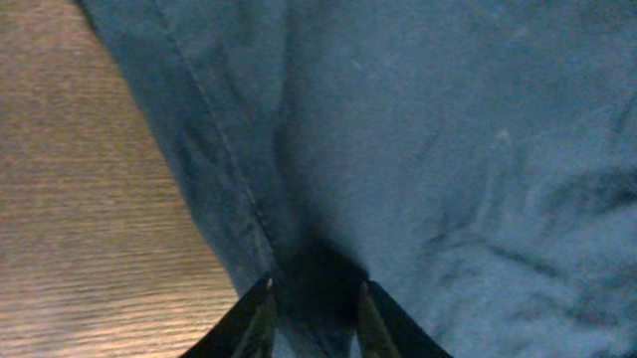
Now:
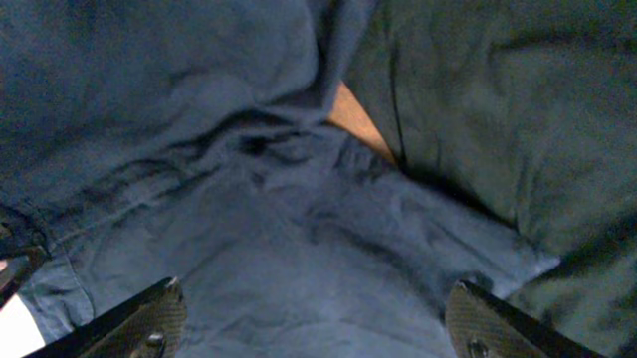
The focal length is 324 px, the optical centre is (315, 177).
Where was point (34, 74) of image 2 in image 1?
out of view
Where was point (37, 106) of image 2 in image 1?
out of view
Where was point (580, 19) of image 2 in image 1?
out of view
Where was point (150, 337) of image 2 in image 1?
on the gripper
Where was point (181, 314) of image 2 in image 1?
on the gripper
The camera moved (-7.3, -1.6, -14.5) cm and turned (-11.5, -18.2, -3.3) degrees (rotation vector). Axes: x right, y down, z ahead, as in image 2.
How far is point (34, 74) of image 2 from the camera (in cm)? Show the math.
Same point in image 1: out of view, so can't triangulate
Depth ≈ 28.0 cm
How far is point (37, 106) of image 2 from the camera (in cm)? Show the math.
Same point in image 1: out of view, so can't triangulate
Depth ≈ 28.6 cm
